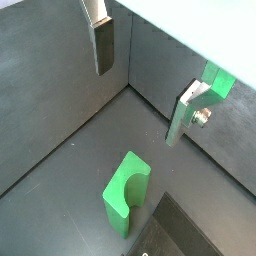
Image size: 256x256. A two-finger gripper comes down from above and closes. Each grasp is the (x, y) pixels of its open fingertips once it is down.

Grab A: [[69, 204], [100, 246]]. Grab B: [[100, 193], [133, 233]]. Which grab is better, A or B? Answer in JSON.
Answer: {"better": "B", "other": "misses"}

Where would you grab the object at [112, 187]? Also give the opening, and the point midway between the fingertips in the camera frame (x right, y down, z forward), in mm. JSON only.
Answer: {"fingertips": [[106, 183], [151, 199]], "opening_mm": 65, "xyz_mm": [5, 65, 220]}

